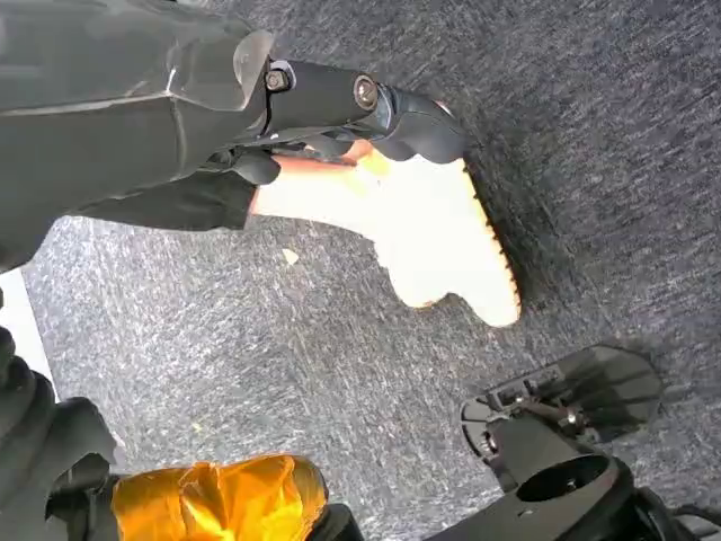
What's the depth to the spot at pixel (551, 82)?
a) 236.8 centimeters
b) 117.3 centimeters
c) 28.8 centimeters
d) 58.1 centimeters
d)
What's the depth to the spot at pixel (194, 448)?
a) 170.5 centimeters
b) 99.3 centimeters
b)
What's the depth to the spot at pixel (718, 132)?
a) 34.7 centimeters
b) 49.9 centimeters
b)
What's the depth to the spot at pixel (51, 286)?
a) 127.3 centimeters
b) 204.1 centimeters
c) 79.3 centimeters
a)
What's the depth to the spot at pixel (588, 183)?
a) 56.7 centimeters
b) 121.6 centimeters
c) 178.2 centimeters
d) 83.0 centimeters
a)
